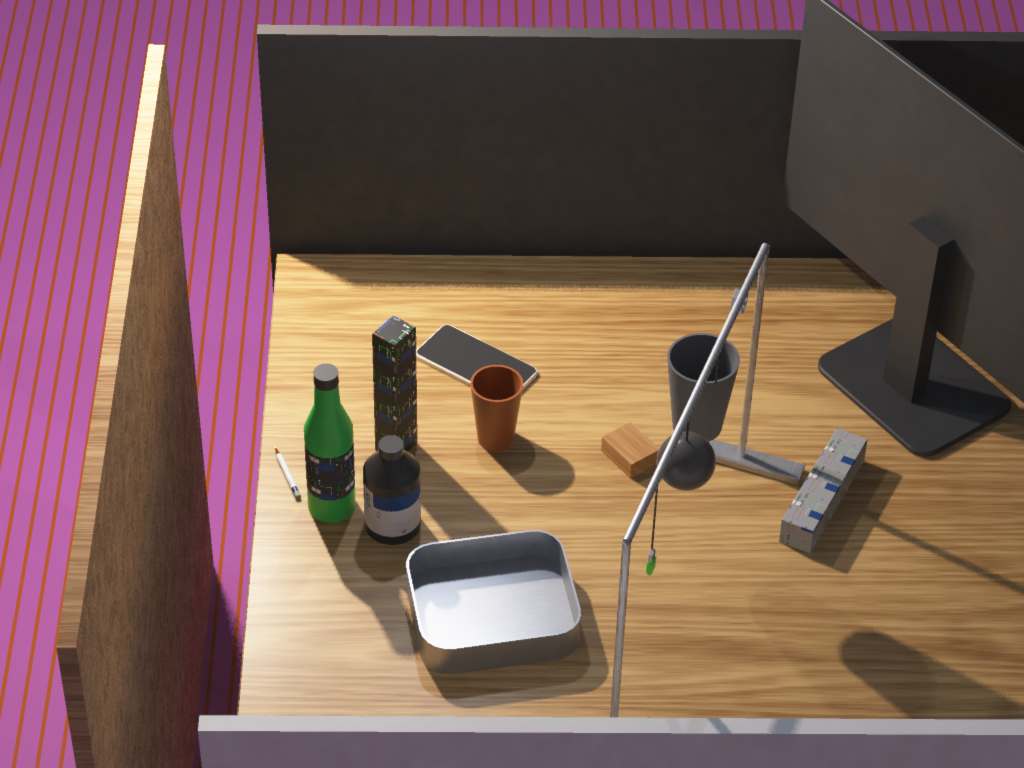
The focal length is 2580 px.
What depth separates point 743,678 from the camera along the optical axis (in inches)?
119.64

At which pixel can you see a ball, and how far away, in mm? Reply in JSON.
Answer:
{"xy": [689, 462], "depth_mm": 2869}

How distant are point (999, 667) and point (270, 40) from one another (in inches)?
47.62

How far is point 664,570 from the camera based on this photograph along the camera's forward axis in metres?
3.16

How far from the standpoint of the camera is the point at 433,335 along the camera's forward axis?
343.8 centimetres

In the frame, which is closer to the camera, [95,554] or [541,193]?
[95,554]

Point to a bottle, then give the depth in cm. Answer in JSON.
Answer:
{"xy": [392, 493], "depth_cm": 311.5}

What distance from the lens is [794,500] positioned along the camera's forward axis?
3.19 metres

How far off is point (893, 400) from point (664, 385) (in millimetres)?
298

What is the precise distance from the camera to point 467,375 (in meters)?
3.38

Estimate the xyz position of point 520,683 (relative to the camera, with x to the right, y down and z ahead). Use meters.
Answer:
(0.010, 0.351, 3.028)

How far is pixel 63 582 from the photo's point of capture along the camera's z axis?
157.35 inches

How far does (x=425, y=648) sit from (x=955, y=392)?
82.2cm

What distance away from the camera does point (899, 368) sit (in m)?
3.35

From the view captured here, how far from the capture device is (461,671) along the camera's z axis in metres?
3.04

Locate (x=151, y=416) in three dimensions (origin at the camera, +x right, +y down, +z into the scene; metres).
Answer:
(-0.449, 0.040, 3.218)

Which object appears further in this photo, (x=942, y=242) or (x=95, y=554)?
(x=942, y=242)

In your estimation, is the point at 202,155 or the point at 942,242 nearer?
the point at 942,242

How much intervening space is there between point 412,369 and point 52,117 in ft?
6.01
